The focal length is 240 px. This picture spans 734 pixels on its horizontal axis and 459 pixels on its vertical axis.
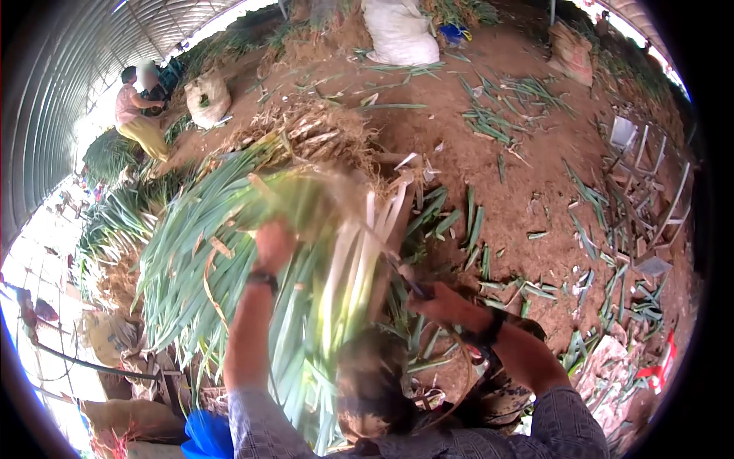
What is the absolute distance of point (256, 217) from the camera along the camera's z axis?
59.5cm

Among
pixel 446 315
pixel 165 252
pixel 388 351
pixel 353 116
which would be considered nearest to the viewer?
pixel 446 315

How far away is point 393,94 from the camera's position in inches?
54.52

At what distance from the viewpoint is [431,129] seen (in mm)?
1187

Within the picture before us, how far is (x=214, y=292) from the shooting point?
1.673ft

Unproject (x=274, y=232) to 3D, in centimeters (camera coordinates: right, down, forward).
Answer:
(-15.4, 2.5, 45.1)

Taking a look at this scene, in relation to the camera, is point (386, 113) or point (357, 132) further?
point (386, 113)

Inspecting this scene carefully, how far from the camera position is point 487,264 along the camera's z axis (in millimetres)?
808

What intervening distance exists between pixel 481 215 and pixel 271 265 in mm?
846

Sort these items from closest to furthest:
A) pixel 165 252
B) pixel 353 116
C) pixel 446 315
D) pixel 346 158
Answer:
pixel 446 315 → pixel 165 252 → pixel 346 158 → pixel 353 116

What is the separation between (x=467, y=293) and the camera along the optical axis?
0.78 metres

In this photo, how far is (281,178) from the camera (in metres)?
0.63

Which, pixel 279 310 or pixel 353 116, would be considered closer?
pixel 279 310

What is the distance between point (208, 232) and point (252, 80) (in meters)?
2.73

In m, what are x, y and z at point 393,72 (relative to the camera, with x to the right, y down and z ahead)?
(0.321, -1.132, 1.519)

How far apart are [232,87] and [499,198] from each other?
3.16 meters

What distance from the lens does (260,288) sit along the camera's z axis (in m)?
0.39

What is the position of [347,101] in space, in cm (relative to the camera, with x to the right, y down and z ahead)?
(-3.0, -82.7, 148.2)

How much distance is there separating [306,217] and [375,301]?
0.31 m

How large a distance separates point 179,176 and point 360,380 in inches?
88.04

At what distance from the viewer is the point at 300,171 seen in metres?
0.64

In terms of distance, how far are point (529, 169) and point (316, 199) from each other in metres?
1.06

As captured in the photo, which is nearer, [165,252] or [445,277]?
[165,252]
